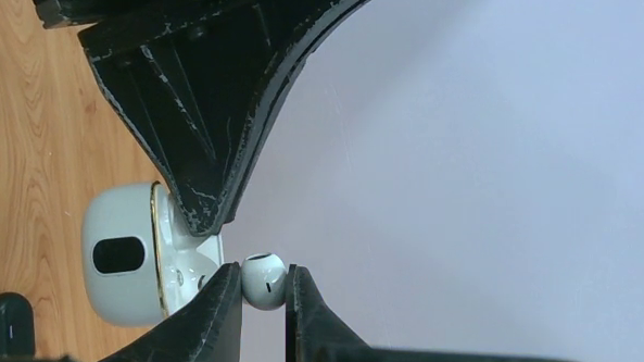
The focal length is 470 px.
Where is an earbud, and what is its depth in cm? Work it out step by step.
Location: (262, 266)
Edge pixels: (241, 281), (285, 281)
Apparent size = 285 - 241 = 44 px
Physical size ≈ 1.2 cm
Distance = focal length · physical size / apparent size = 470 · 1.2 / 44 = 12.8 cm
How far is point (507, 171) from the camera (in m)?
0.590
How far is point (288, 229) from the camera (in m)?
0.705
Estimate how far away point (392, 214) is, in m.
0.645
